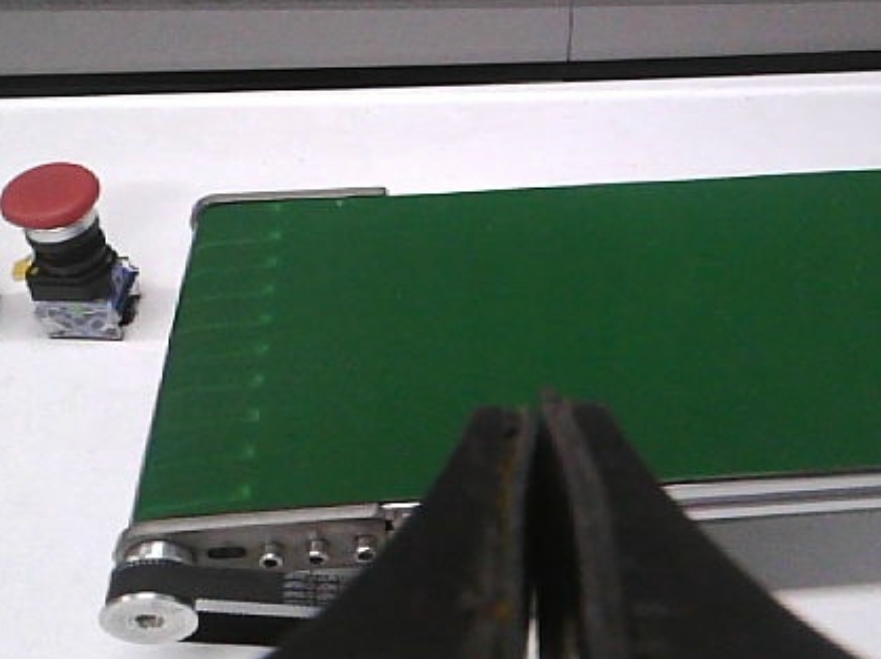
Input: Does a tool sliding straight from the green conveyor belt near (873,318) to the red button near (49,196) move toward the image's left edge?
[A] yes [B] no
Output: A
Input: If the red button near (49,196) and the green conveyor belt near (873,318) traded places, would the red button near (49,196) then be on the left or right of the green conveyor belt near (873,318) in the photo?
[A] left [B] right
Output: B
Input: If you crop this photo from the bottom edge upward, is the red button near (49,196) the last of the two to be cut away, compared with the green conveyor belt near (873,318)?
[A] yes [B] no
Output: A
